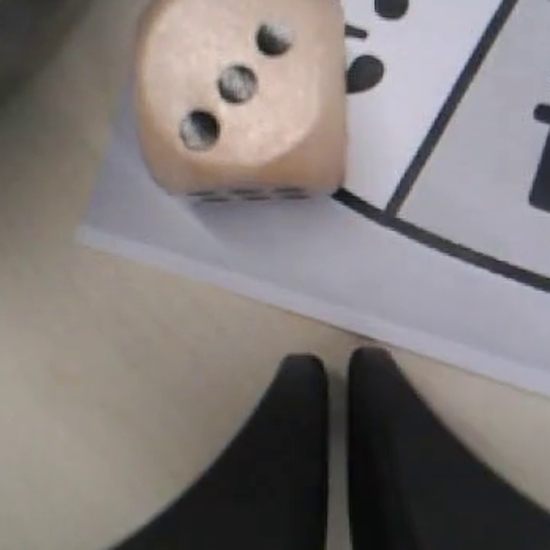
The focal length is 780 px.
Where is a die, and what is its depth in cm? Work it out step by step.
Pixel: (241, 105)
Endpoints: (134, 89), (344, 83)
Size in pixels = √((344 - 134)² + (89 - 83)²) = 210 px
True size ≈ 2.8 cm
Depth = focal length · true size / size in pixels = 780 · 2.8 / 210 = 10.4 cm
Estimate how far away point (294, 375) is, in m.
0.11
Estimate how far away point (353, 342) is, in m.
0.13
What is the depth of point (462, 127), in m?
0.13
